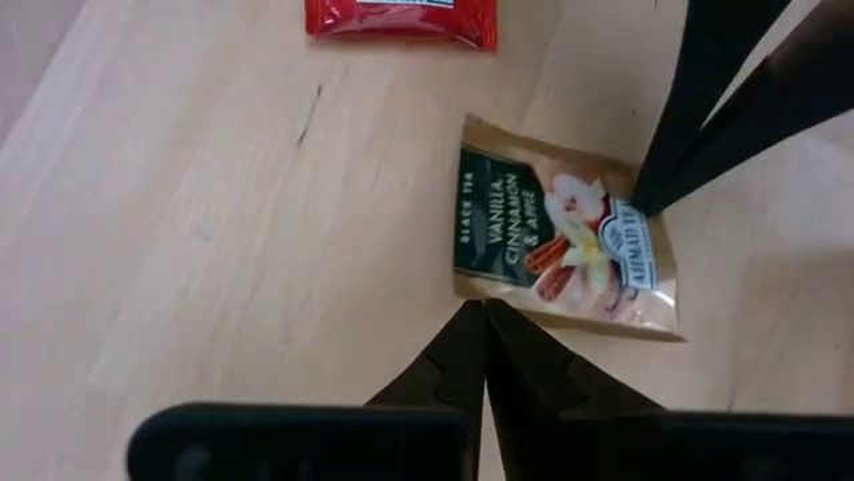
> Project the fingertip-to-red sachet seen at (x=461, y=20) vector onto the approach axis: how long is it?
about 0.069 meters
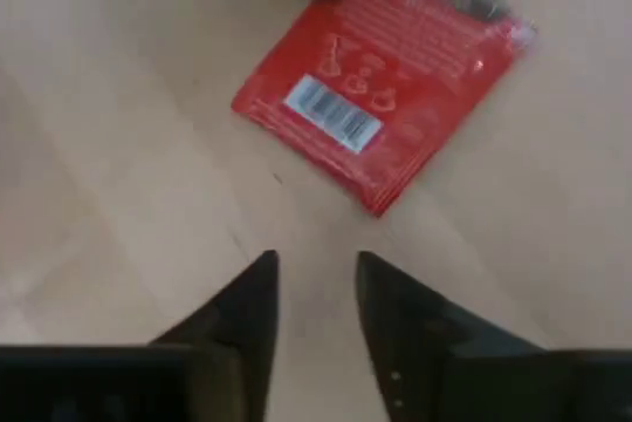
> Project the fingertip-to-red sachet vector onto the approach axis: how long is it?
about 0.030 meters
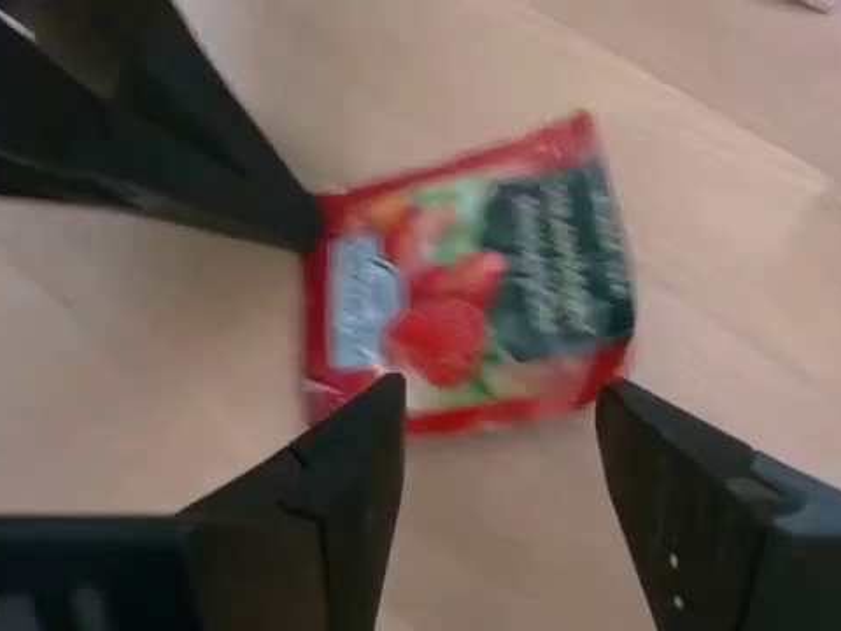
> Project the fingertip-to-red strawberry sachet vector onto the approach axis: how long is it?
about 0.032 meters
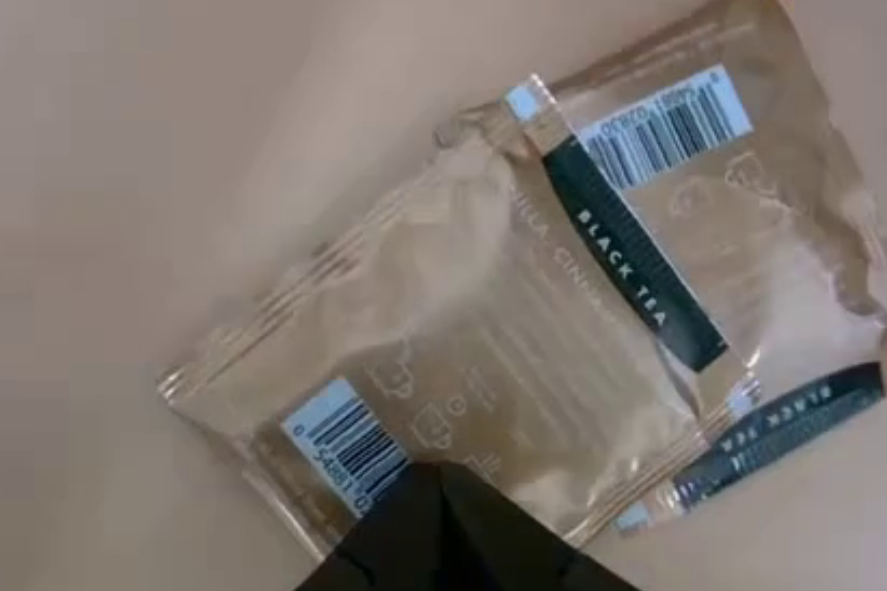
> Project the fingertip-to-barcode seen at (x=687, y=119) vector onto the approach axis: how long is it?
about 0.014 meters
